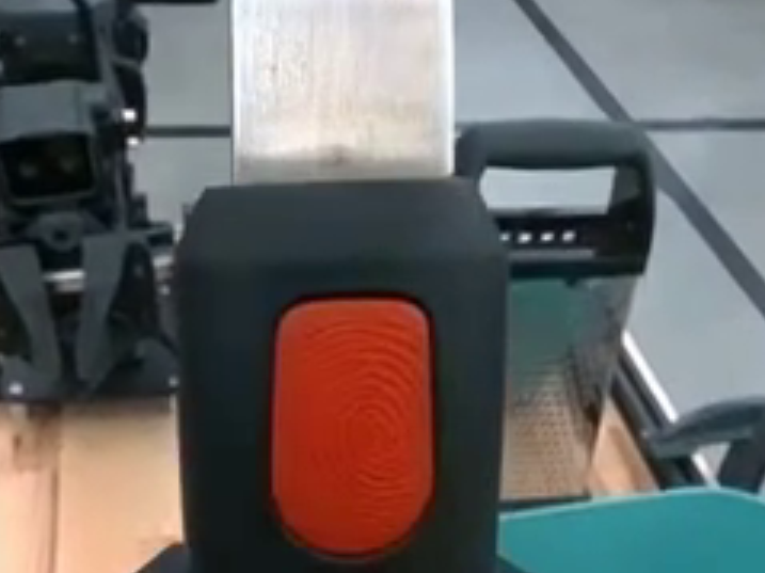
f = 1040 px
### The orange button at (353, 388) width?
1.2 cm.

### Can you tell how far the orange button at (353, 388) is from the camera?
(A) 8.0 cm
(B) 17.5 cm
A

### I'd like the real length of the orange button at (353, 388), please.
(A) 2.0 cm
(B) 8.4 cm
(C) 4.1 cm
A

